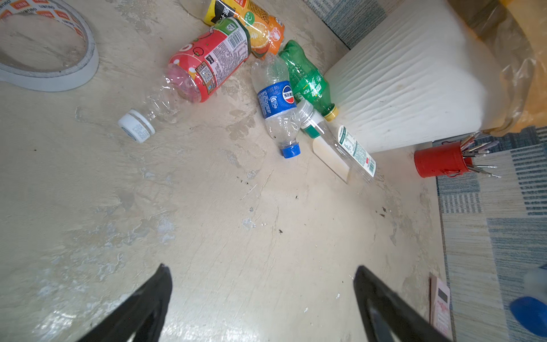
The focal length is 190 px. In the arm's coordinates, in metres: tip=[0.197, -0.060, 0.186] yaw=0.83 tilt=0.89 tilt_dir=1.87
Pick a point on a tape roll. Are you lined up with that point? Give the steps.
Tape roll: at (44, 59)
Spot straight below the gripper: (185, 243)
Offset right in the picture ≈ -0.160 m
Offset up in the picture ≈ 0.179 m
Picture right, in the arm's axes = (cos(yaw), sin(yaw)) = (cos(0.83), sin(0.83)) = (0.675, 0.738)
Picture up, in the arm's axes = (-sin(yaw), cos(yaw)) = (-0.738, 0.675)
Move = offset right × picture right + offset up × picture up = -0.160 × (0.675, 0.738) + 0.179 × (-0.738, 0.675) = (-0.240, 0.003) m
New position = tip + move = (0.197, -0.060) + (-0.240, 0.003) = (-0.043, -0.057) m
Length of the move = √((-0.240)² + 0.003²) = 0.240 m
Lined up (within 0.02 m)? 0.240 ≥ 0.02, so no
